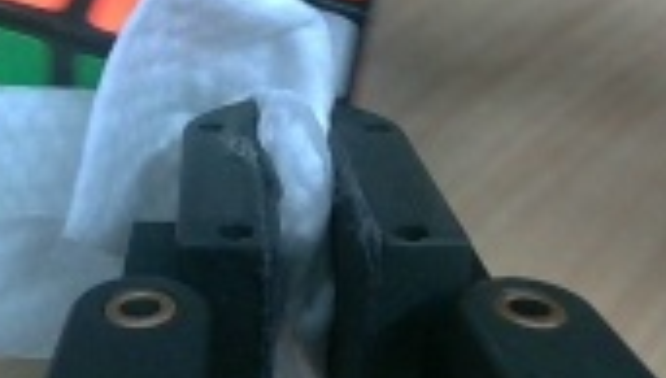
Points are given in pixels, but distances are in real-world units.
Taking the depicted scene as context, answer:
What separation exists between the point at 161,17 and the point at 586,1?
0.515 feet

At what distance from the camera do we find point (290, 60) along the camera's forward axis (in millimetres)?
87

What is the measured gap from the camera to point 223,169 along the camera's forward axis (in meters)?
0.080

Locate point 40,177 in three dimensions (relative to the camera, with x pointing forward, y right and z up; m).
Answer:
(0.094, -0.034, 0.001)

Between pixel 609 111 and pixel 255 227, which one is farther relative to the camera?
pixel 609 111

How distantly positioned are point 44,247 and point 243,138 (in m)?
0.030

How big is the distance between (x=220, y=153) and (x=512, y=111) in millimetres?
122

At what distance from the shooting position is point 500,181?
0.593 ft

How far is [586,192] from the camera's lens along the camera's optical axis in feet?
0.607

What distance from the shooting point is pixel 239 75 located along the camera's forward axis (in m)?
0.089

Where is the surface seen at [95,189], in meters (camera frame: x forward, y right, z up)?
(0.090, -0.026, 0.000)

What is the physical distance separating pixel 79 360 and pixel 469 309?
0.103 ft

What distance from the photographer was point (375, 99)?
184 mm

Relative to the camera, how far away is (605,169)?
0.190 m

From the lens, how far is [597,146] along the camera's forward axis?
0.634 feet

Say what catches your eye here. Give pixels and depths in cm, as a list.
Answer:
- white wipe (25, 192): 9.4 cm
